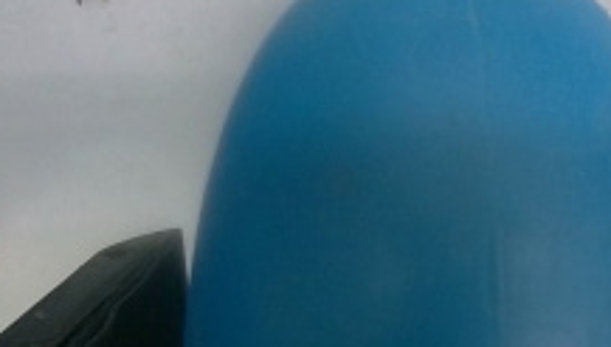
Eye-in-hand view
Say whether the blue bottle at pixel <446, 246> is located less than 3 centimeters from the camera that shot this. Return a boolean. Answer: false
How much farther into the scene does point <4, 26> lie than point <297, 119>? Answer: Measured from the camera, point <4, 26> sits behind point <297, 119> by 13.2 centimeters.
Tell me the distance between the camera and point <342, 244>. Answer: The z-distance from the camera to point <342, 244> is 6.7 centimeters.
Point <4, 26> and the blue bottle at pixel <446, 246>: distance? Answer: A string stretched from point <4, 26> to the blue bottle at pixel <446, 246> would measure 18.7 centimeters.
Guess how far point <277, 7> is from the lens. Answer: The distance between the camera and point <277, 7> comes out to 20.2 centimeters.
